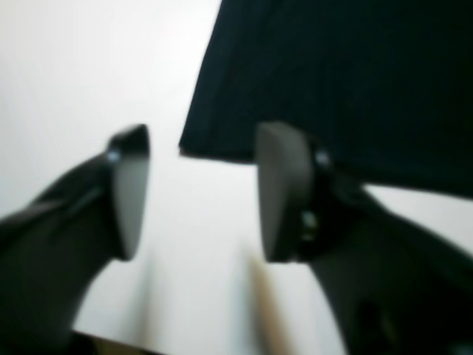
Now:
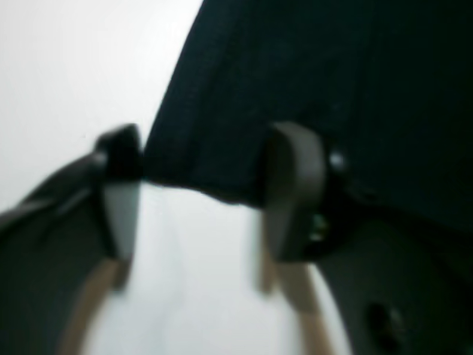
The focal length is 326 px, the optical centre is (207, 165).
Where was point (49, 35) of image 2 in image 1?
[106, 70]
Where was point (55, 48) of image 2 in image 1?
[111, 78]
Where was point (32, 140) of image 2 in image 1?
[100, 136]
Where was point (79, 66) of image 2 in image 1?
[126, 88]
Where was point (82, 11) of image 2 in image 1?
[126, 53]
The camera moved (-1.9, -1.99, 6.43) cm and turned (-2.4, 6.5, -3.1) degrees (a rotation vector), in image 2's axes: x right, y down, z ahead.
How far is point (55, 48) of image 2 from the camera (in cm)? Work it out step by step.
Match in image 1: (111, 78)
Lens distortion: small
Without the rotation = (111, 78) rotated by (2.4, -6.5, 3.1) degrees = (73, 53)
Shift in x = 73 - 55 = 18 px
Pixels from centre = 73 - 207 = -134 px
Depth = (focal length * move right - pixels from centre * move ahead) / shift = (326 * (-1.9) - (-134) * 6.43) / 18 = (-619.4 - (-861.62)) / 18 = 242.22 / 18 = 13.5 cm
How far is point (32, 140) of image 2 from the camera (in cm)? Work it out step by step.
Match in image 1: (100, 136)
Lens distortion: small
Without the rotation = (100, 136) rotated by (2.4, -6.5, 3.1) degrees = (59, 113)
Shift in x = 59 - 32 = 27 px
Pixels from centre = 59 - 207 = -148 px
Depth = (focal length * move right - pixels from centre * move ahead) / shift = (326 * (-1.9) - (-148) * 6.43) / 27 = (-619.4 - (-951.64)) / 27 = 332.24 / 27 = 12.3 cm
